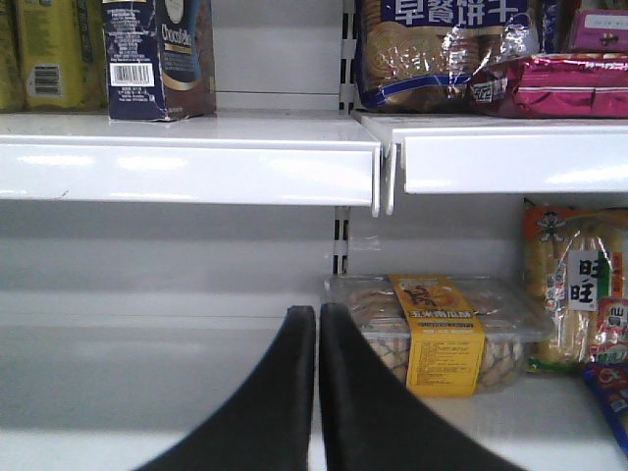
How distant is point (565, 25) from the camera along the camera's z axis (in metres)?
0.472

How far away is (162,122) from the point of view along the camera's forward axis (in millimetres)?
350

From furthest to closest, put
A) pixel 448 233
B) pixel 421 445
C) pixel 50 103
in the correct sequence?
pixel 448 233, pixel 50 103, pixel 421 445

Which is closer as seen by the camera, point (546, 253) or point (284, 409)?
point (284, 409)

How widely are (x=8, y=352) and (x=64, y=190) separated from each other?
1.557 ft

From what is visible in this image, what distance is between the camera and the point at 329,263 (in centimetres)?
63.7

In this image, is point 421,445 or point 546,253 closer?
point 421,445

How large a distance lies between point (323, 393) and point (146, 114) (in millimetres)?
289

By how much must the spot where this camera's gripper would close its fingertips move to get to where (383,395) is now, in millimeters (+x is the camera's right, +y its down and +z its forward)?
(11, -2, -44)

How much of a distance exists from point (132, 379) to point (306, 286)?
23.6 cm

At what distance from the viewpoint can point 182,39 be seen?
37.9 cm

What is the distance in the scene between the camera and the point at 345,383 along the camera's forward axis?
81 millimetres

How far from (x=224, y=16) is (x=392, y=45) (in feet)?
0.679

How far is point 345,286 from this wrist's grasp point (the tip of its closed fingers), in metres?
0.482

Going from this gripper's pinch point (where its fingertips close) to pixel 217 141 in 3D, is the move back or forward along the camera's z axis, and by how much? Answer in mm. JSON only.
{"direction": "forward", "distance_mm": 130}

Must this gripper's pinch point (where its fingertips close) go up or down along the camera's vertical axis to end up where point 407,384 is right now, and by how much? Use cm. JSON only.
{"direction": "down", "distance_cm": 14.2}

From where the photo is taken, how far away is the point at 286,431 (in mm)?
66

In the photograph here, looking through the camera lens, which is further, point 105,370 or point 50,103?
point 105,370

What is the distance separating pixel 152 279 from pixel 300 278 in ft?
0.643

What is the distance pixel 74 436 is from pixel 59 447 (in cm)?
1.7

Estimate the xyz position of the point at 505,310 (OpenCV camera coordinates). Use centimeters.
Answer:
(21.1, 9.9, 53.3)

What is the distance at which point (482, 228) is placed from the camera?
0.623 meters

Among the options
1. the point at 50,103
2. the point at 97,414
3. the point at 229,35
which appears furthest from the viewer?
the point at 229,35

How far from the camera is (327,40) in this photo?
22.10 inches

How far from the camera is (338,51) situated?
1.855ft

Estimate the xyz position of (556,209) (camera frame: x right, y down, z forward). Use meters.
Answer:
(0.292, -0.013, 0.582)

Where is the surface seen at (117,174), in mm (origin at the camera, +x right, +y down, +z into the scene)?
(-99, -23, 244)
